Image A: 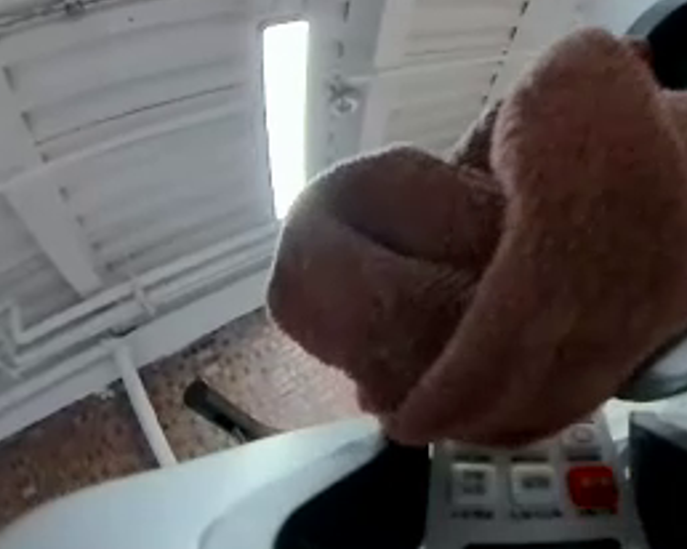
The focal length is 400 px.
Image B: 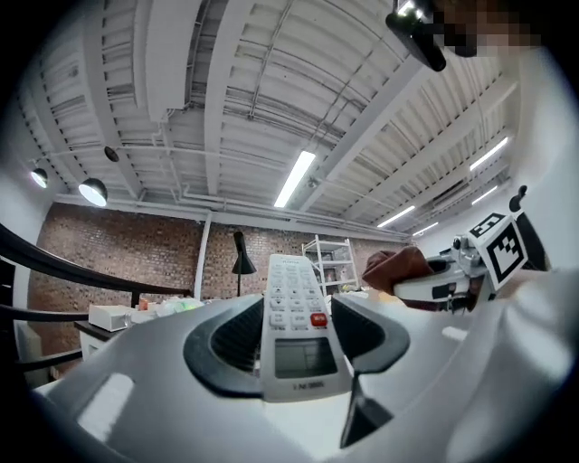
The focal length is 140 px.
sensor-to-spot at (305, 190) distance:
8.9 feet
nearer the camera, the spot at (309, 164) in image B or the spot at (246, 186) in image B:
the spot at (309, 164) in image B
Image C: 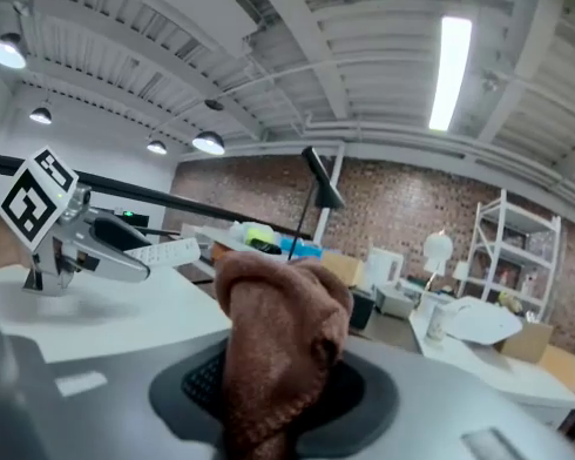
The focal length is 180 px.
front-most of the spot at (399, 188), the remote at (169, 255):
the remote at (169, 255)
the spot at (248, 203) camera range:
11.6 feet
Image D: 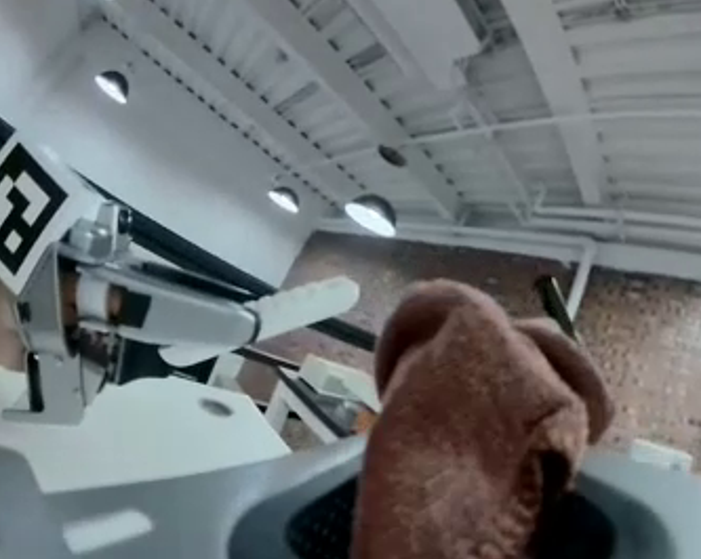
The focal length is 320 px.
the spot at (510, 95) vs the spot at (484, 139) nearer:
the spot at (510, 95)
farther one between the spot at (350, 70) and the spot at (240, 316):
the spot at (350, 70)
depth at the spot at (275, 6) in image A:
6.2 feet
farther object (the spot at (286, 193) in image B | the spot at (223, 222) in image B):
the spot at (223, 222) in image B
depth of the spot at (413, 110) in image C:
6.1 feet
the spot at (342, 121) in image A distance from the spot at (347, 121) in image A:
0.3 feet
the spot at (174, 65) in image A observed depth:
6.3 feet
